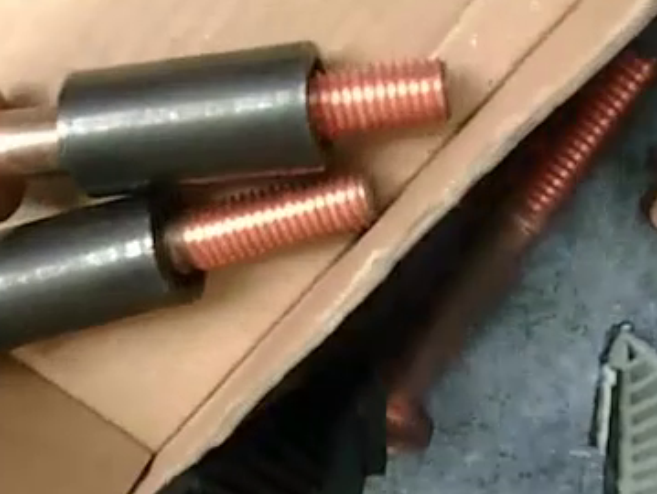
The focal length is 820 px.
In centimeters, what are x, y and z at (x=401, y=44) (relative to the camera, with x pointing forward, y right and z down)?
(11.6, 1.0, -2.8)

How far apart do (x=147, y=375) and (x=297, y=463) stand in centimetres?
4.4

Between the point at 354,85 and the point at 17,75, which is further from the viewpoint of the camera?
the point at 17,75

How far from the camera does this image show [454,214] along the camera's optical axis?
12.7 centimetres

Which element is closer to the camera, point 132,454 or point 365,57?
point 365,57

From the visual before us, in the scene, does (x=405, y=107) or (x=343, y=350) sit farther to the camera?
(x=343, y=350)

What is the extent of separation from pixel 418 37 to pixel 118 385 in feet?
0.24

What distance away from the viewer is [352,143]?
0.12m

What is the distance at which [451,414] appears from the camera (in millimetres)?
136

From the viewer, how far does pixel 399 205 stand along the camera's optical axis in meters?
0.11

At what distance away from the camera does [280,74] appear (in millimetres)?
106

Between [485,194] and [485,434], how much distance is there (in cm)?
4.1

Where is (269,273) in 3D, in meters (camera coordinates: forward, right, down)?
(0.130, -0.009, 0.004)

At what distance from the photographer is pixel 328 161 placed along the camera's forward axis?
11.4 cm

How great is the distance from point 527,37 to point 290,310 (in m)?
0.05

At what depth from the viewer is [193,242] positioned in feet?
0.38

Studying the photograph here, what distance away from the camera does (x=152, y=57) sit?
123 mm

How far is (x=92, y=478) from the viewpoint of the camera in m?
0.13

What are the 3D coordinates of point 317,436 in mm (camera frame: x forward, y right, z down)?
(110, -1, 25)

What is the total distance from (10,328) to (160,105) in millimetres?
40

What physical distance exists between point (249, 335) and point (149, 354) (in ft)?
0.06
